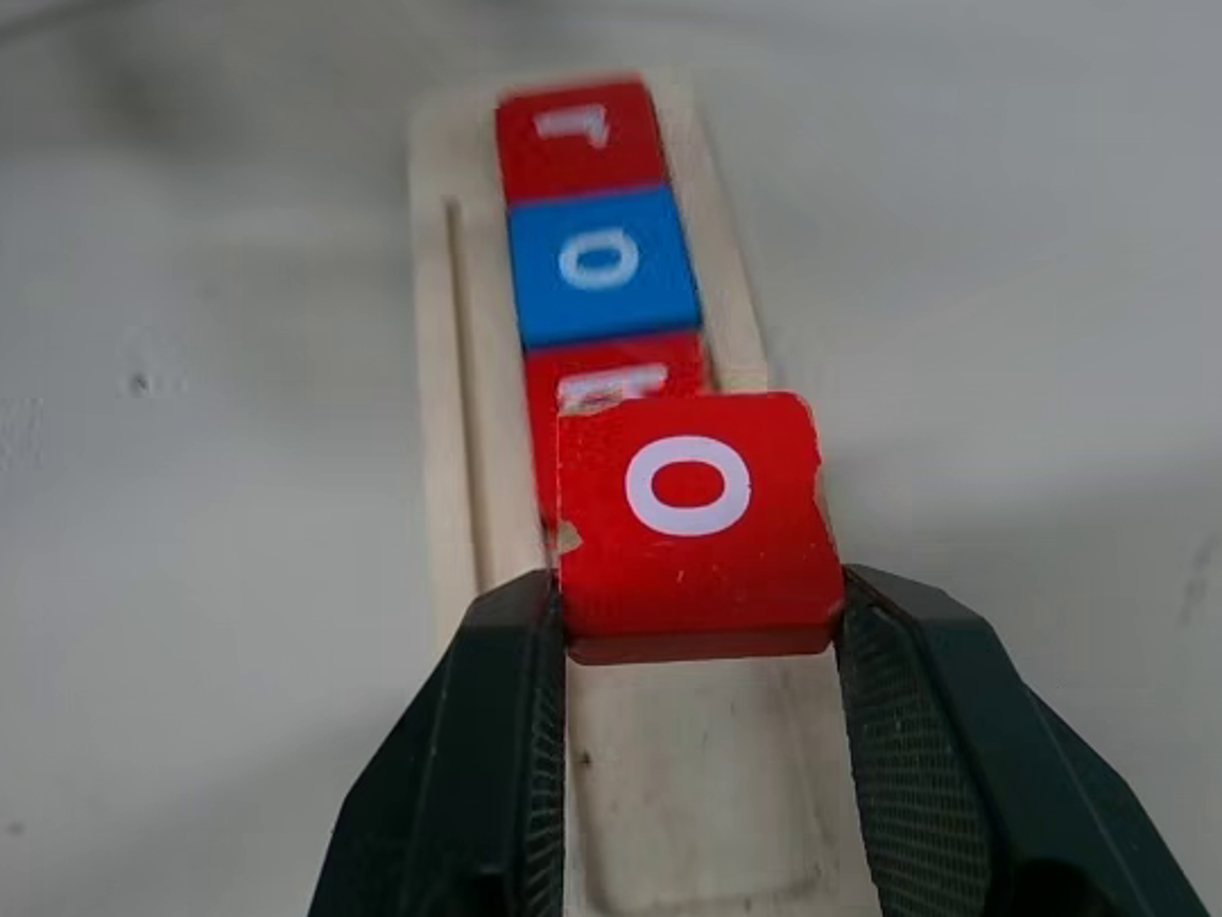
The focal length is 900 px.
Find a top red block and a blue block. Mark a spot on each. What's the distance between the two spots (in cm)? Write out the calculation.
Top red block: at (569, 143), depth ~ 17.3 cm
Blue block: at (600, 263), depth ~ 15.9 cm
Offset in the image plane ~ 2.8 cm
Depth offset = 17.3 - 15.9 = 1.4 cm
Straight-line distance = sqrt(offset in the image plane**2 + depth offset**2) = sqrt(2.8**2 + 1.4**2) = 3.1 cm
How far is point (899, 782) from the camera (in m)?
0.08
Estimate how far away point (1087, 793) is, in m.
0.06
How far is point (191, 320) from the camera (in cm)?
17.3
